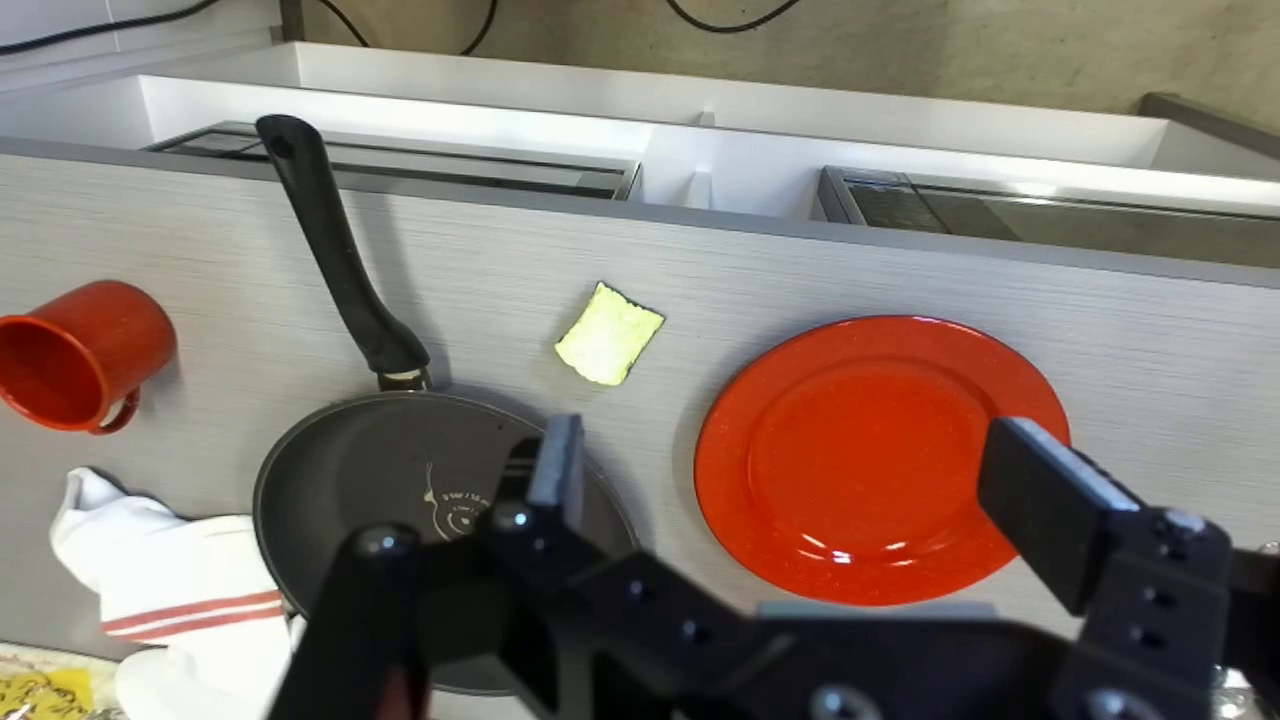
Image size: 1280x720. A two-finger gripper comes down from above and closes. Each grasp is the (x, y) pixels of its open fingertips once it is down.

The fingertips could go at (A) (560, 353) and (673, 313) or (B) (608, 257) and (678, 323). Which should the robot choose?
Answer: A

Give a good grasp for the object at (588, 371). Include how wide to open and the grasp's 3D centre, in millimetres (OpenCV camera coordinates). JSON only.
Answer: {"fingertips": [[570, 304], [653, 356]], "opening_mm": 71, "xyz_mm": [-19, -21, 524]}

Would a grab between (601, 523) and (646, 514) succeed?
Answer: Yes

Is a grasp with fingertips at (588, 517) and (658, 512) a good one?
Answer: Yes

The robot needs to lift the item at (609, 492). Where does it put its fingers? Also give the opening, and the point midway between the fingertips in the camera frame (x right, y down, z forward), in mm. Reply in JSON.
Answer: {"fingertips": [[589, 510], [656, 511]], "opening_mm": 56, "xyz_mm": [-13, 123, 600]}

